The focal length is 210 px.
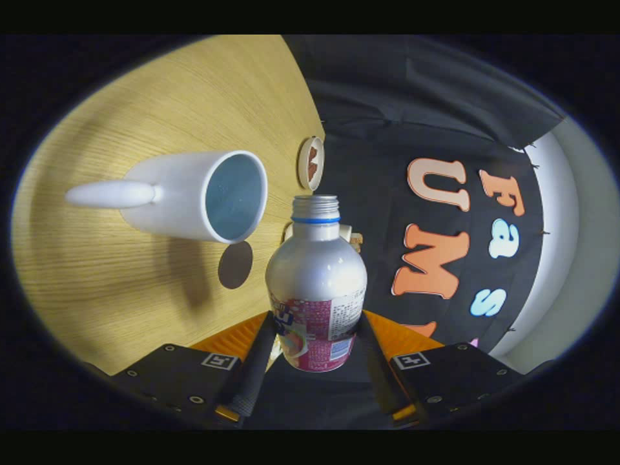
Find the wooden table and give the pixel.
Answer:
(105,278)

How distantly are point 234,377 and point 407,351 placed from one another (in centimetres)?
8.3

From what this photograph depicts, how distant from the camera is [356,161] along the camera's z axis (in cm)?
66.3

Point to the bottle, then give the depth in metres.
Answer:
(315, 278), 0.105 metres

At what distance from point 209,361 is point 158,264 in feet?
0.44

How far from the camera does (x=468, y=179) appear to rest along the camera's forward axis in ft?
1.87

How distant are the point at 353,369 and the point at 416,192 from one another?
75.8 centimetres

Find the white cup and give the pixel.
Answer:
(183, 194)

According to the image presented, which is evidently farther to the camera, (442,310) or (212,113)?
(442,310)

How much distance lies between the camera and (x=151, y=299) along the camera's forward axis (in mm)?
143

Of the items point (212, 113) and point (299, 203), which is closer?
point (299, 203)

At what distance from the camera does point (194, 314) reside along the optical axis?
8.24 inches

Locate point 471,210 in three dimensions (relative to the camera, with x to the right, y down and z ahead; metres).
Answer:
(0.574, -0.092, 0.571)

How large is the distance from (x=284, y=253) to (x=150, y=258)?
0.13 metres

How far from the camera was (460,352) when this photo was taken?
0.06 metres

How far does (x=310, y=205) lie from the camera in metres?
0.11

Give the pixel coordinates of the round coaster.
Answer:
(311,163)

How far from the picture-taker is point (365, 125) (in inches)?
25.67

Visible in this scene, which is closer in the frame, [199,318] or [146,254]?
[146,254]

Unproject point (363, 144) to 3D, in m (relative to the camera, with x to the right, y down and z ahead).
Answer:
(0.188, -0.357, 0.659)

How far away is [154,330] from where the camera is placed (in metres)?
0.14
